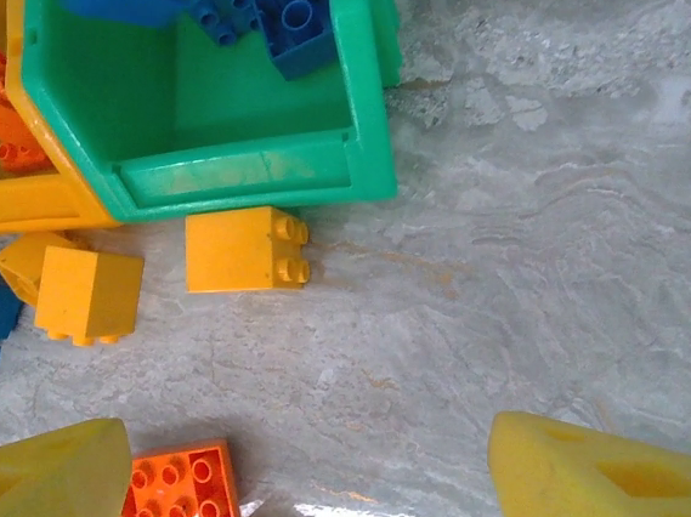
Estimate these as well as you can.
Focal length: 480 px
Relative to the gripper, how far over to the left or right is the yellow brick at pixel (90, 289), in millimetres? About 95 mm to the left, I think.
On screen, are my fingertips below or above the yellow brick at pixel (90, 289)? In the photo, the fingertips are below the yellow brick at pixel (90, 289).
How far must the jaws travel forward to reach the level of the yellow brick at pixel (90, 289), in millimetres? 113 mm from the fingertips.
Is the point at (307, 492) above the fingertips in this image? No.
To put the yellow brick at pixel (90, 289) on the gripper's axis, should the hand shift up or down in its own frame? It's down.
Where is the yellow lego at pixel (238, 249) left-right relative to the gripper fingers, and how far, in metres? It comes to 0.026 m to the left.
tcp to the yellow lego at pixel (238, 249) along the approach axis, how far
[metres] It's 0.098 m.
